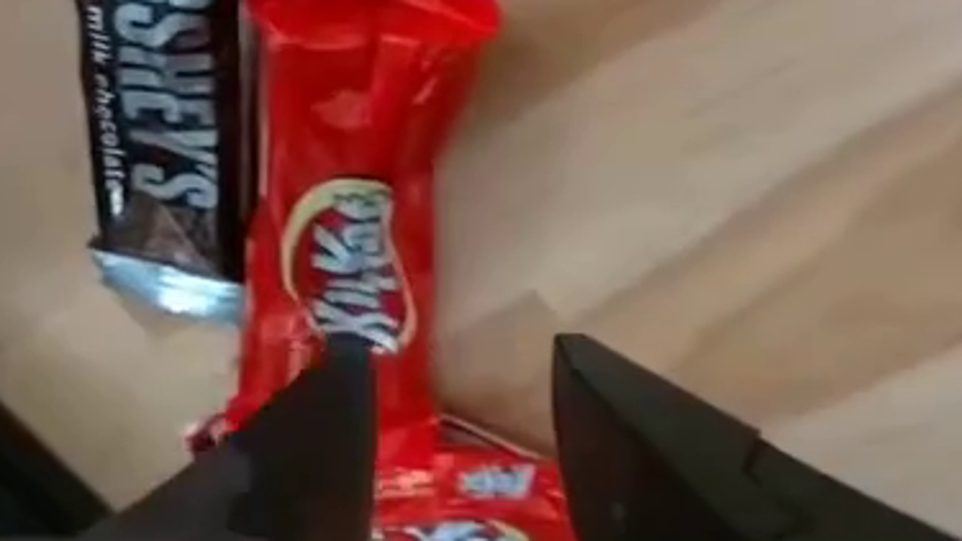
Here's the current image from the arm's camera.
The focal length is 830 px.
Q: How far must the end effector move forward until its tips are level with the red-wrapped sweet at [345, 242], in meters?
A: Approx. 0.016 meters.
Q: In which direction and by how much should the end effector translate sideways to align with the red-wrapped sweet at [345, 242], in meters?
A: That's 0.017 meters left.
